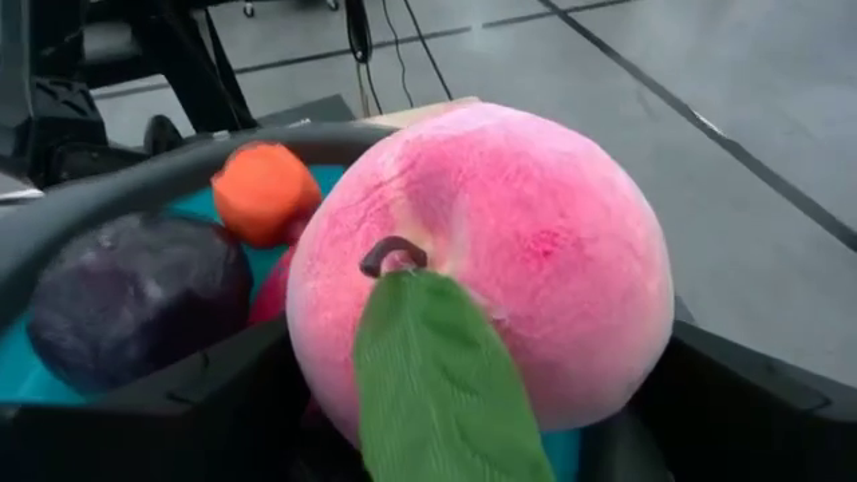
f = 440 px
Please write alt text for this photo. A close-up of a large pink toy-like peach at a robot's gripper, above a container of other colourful produce-like items.
Which way should I jog the tool to line it up with the fruit at (336, 336), left or right? left
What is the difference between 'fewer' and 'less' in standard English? 'Fewer' is generally used with things you can count, while 'less' is used with things you can't count individually.
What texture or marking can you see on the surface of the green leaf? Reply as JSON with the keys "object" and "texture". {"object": "green leaf", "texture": "fine ridges or veins"}
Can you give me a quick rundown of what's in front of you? A pink and white artificial-looking peach with a brown stem is right in front of me, between the dark jaws of the gripper. Behind it, a blue container with a grey rim holds a dark purple round item, an orange item and something red. Beyond that are a grey floor with dark lines, some cables and black equipment.
